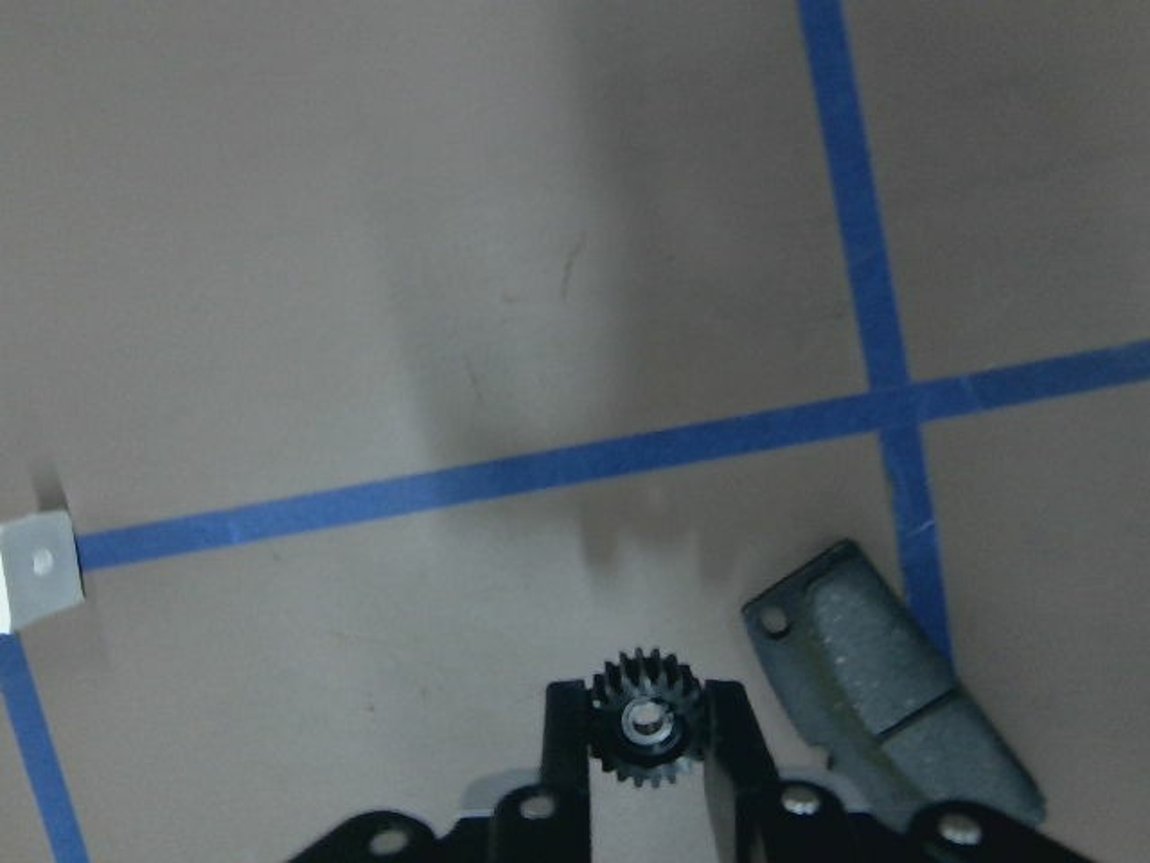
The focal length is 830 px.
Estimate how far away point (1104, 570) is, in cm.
21.0
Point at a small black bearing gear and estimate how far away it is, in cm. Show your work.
Location: (649, 714)
Edge pixels: (592, 718), (705, 718)
Span in the image = 705 - 592 = 113 px
Real span: about 2.0 cm
Distance from the camera = focal length * real span / span in the image = 830 * 2.0 / 113 = 14.7 cm
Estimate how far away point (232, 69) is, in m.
0.199
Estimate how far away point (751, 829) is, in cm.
10.7
